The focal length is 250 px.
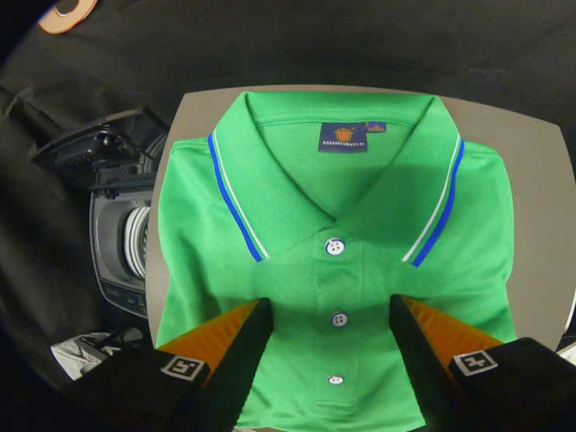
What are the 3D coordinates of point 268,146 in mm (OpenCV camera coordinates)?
(-14, -52, 162)

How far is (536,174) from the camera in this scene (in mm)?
138

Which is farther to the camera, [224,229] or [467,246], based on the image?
[224,229]

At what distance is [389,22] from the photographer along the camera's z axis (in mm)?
370

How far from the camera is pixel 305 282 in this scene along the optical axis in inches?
5.49

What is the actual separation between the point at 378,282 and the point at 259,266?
0.230 feet

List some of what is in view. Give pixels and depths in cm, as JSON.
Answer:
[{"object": "dark machine", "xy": [117, 227], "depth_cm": 50.9}, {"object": "folded polo shirt", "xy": [338, 243], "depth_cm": 13.6}, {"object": "grey worktop", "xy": [539, 227], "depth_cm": 13.2}]

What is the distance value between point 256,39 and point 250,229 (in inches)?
24.09

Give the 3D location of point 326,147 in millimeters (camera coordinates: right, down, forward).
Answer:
(24, -50, 156)

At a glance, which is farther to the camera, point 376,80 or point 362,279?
point 376,80

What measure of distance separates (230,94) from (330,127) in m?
0.110

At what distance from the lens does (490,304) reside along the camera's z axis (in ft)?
0.367

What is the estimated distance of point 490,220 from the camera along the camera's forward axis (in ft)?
0.411

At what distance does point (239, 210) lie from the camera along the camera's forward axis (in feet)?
0.508

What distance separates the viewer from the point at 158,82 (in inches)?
24.91

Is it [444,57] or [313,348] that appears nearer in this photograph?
[313,348]

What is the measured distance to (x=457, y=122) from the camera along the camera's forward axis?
0.158 meters

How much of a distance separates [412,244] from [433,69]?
0.676 meters
